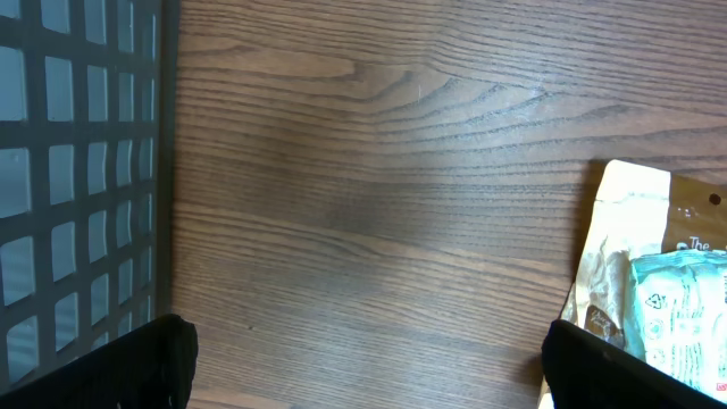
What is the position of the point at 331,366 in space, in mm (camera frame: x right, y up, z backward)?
(-28, -135, -309)

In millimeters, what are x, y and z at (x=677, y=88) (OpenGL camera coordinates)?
(208, 78, -243)

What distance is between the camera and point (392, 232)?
11.04 inches

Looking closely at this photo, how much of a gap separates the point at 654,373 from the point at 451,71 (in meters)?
0.23

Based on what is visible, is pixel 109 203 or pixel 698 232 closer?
pixel 109 203

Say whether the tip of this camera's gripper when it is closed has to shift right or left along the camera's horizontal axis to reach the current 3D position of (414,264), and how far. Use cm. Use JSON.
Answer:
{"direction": "right", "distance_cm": 3.9}

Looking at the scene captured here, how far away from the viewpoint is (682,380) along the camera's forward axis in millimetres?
223

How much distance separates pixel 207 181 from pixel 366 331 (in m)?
0.17

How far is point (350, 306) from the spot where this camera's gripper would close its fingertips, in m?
0.21

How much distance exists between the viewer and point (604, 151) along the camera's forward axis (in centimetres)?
25.5

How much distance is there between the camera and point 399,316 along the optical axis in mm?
294

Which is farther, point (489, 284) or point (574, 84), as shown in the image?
point (489, 284)

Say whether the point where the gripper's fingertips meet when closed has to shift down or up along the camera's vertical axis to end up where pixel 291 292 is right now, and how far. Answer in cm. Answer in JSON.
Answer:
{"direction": "down", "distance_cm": 3.6}

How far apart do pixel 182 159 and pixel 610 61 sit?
12.33 inches

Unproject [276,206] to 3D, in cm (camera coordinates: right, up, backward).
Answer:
(-6.8, 0.0, -28.5)

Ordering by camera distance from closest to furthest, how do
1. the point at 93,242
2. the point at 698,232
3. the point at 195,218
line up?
1. the point at 93,242
2. the point at 698,232
3. the point at 195,218

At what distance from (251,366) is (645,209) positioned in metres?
0.32

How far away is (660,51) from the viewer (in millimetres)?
239

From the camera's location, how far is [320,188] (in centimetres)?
27.9

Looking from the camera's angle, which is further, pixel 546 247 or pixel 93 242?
pixel 546 247

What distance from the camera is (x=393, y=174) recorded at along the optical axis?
27.2 cm

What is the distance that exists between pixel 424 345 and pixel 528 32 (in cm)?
24.3

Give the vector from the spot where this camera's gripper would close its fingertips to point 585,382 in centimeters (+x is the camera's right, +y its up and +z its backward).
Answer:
(4.8, -0.4, 1.7)

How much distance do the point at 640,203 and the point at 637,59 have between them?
96 mm

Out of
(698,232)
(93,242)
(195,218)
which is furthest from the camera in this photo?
(195,218)

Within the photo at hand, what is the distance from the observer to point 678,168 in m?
0.25

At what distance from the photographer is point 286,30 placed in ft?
0.85
